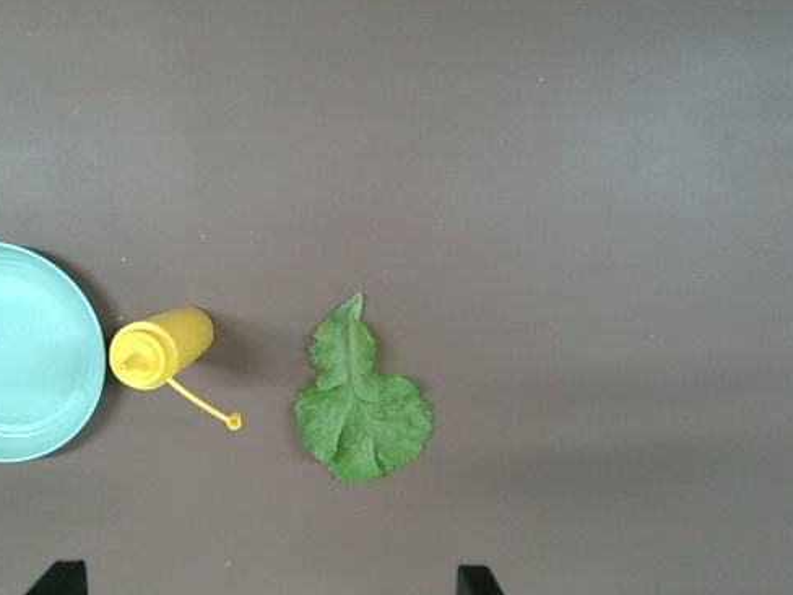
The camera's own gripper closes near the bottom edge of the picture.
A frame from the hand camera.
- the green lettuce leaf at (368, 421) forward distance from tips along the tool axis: 15.7 in
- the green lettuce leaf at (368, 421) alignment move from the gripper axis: right: 2.3 in / down: 2.0 in
